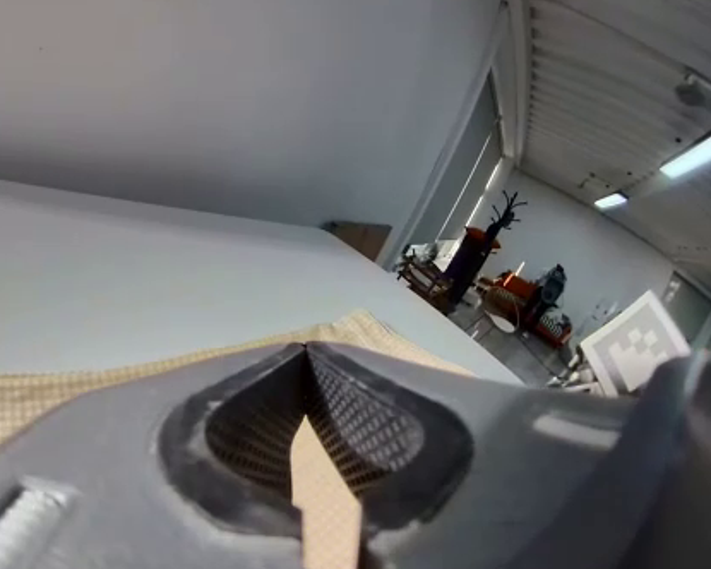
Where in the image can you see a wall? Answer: 187,11
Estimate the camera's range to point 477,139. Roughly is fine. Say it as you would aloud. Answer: two thousand five hundred twenty-one millimetres
